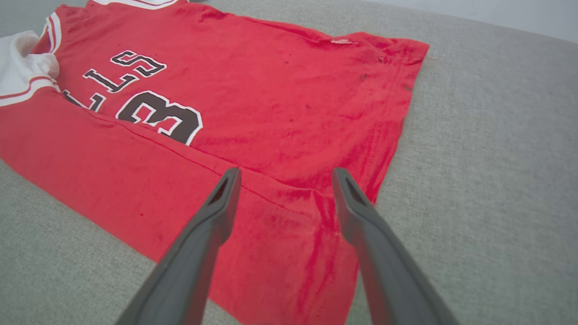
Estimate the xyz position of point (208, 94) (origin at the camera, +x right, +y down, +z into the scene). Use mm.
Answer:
(-71, -61, 202)

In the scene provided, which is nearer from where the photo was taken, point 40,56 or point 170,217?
point 170,217

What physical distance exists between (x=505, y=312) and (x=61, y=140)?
0.333 m

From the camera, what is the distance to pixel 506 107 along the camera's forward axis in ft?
0.636

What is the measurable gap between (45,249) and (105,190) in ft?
0.192

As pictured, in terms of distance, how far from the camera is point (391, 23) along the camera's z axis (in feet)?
0.873

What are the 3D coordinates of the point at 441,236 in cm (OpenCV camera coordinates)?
(9.6, 4.7, 14.5)

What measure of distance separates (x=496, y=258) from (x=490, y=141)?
9.0cm

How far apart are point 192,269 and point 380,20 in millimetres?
316

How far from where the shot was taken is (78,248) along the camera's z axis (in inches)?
5.95

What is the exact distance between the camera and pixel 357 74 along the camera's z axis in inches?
8.23

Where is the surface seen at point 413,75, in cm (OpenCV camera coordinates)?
(11.2, -7.8, 20.6)

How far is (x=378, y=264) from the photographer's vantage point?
67 millimetres

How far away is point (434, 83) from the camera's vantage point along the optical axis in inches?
8.18

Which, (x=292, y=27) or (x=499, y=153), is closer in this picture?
(x=499, y=153)

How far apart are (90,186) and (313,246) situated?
16.6 cm

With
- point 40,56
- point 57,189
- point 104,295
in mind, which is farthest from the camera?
point 40,56

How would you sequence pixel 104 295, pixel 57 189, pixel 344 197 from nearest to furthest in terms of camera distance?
pixel 344 197, pixel 104 295, pixel 57 189

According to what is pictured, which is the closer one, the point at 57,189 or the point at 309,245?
the point at 309,245

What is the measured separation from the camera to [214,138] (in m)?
0.179

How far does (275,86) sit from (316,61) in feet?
0.167

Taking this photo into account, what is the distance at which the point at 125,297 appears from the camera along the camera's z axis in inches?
5.45

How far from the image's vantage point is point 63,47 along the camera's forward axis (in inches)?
10.02
